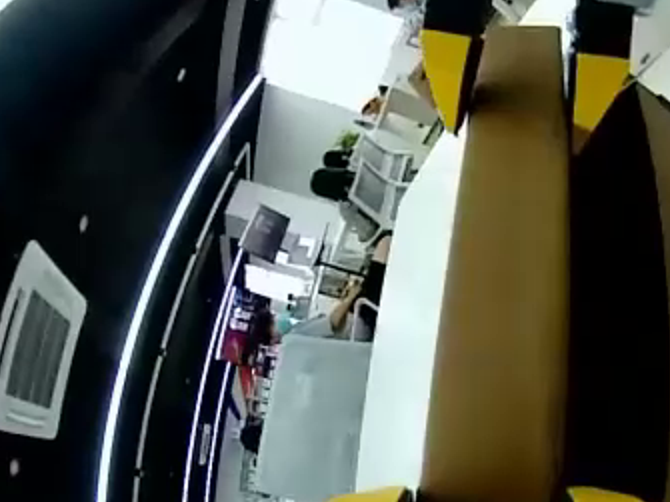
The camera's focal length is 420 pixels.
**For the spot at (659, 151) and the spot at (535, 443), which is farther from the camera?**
The spot at (659, 151)

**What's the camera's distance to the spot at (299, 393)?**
~1.09 m

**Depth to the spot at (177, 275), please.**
~4.52 m

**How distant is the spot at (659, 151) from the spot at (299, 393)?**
~1.06 m

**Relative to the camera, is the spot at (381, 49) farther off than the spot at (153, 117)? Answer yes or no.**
Yes

